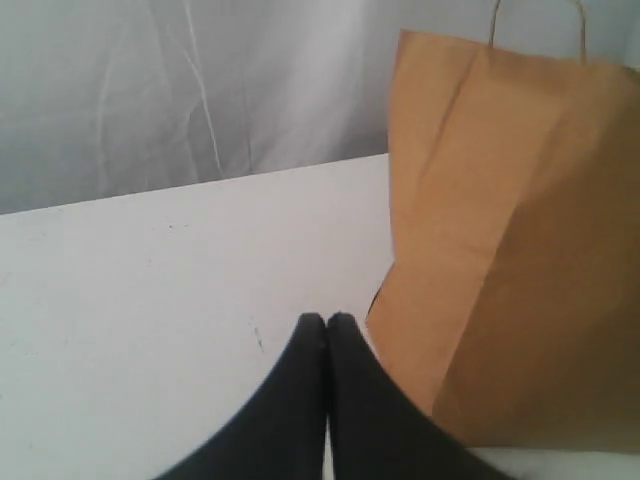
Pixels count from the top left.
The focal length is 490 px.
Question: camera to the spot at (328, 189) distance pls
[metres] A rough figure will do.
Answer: 0.64

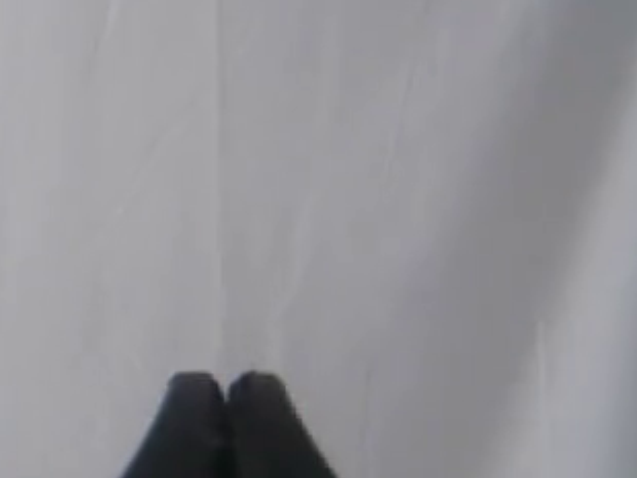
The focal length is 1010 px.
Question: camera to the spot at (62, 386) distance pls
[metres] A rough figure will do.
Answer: 0.67

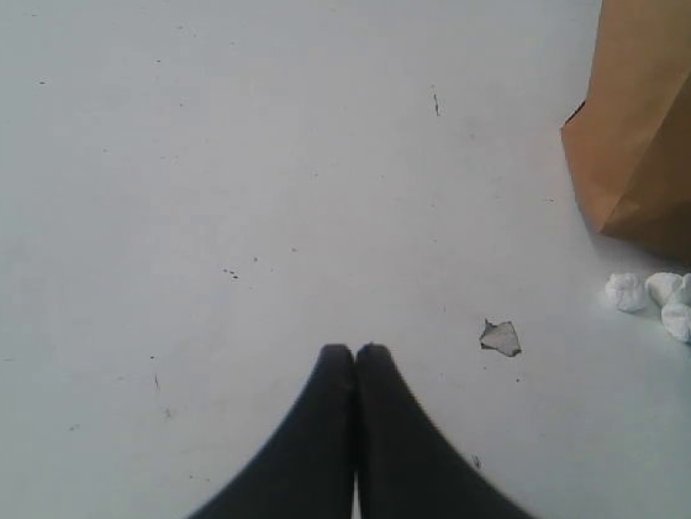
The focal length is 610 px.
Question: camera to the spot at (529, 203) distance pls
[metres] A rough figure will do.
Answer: 0.39

